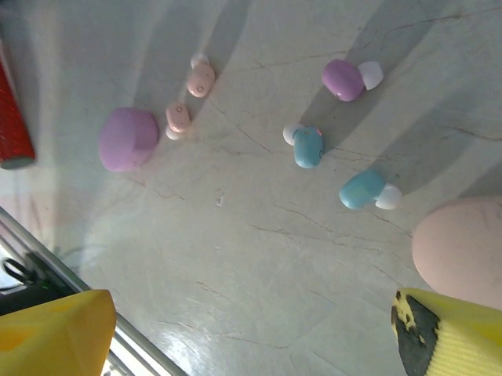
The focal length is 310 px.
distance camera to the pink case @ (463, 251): 4 inches.
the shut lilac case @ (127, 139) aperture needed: 2 inches.
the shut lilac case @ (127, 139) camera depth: 9 inches.
